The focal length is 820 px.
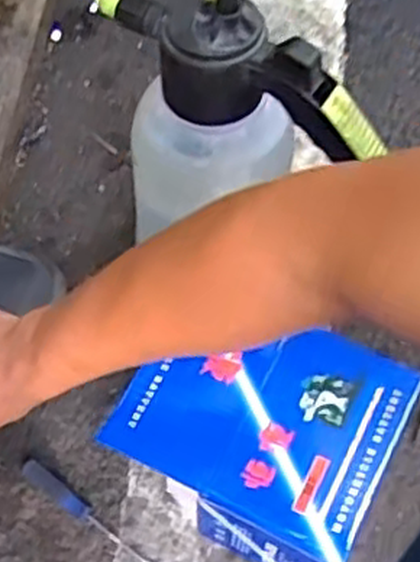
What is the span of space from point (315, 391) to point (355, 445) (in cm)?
4.9

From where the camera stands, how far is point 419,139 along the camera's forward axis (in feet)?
2.73

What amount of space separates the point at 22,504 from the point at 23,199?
295 mm

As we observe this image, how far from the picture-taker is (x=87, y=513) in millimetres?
636

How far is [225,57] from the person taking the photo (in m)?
0.51

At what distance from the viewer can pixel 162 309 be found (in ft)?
1.43

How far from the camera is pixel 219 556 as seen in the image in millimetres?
627

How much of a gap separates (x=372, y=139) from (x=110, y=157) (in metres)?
0.34

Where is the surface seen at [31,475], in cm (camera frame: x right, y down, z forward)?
(-14.3, 15.5, 64.4)

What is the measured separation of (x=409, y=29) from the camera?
900 mm

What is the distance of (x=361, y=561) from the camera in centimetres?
62.8

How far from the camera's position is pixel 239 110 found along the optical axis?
540 mm

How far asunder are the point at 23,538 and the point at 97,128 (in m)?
0.40

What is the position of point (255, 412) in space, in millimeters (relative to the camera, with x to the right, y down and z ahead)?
(31, 92, 583)

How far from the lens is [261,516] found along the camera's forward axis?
0.56 m

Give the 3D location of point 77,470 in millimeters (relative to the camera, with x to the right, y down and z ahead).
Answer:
(-108, 153, 660)
